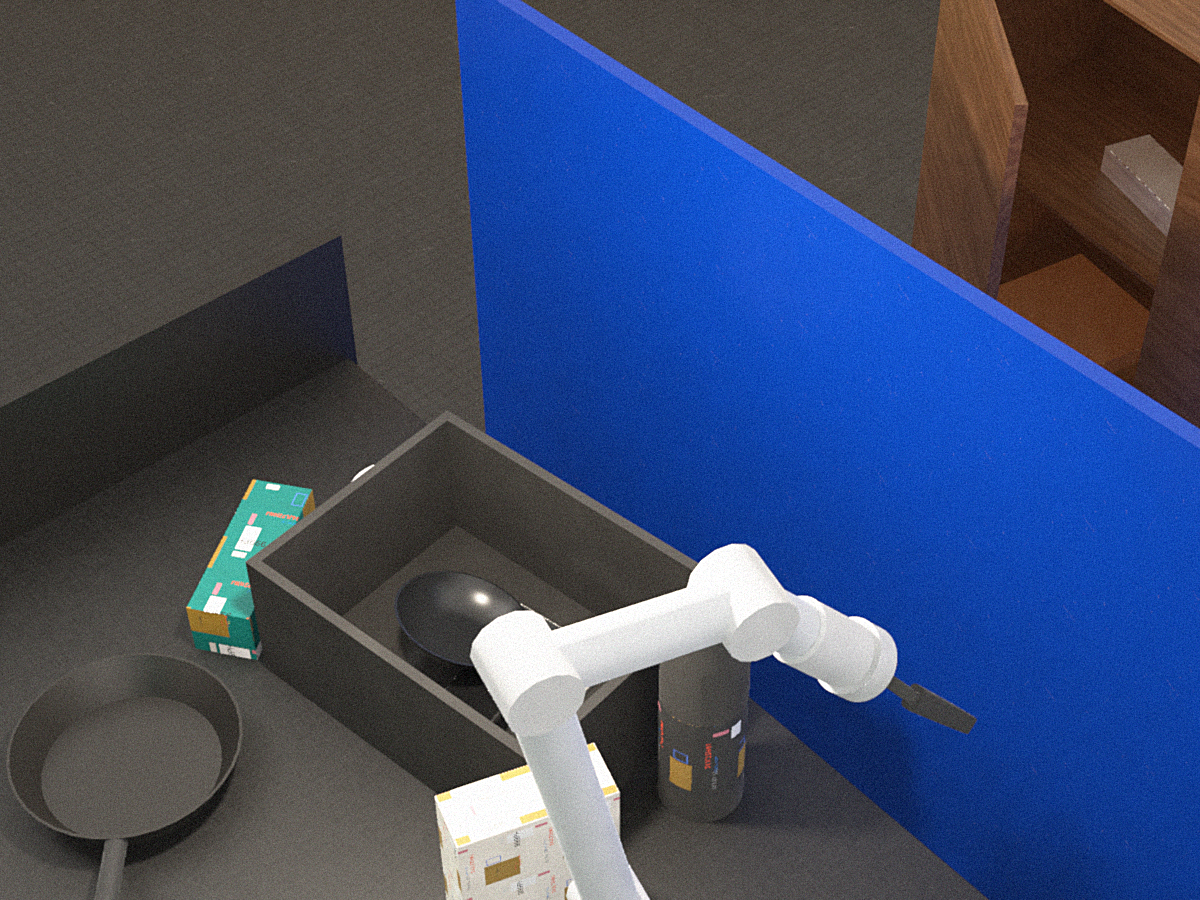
[request] From the camera's point of view, is the bowl at <450, 613> more than 3 ft away?
[reply] yes
[request] Estimate how far from the lens point <121, 749> is. In feet, please.
[reply] roughly 7.0 ft
[request] Give me the direct distance from point <330, 661> to the bottle at <702, 733>. In feet, please.
[reply] roughly 1.3 ft
[request] How far back from the lens is the box at <226, 574> (feet)?
[reply] roughly 7.3 ft
[request] What's the z-distance of point <349, 709> from the camera (feet)?
[reply] roughly 7.0 ft
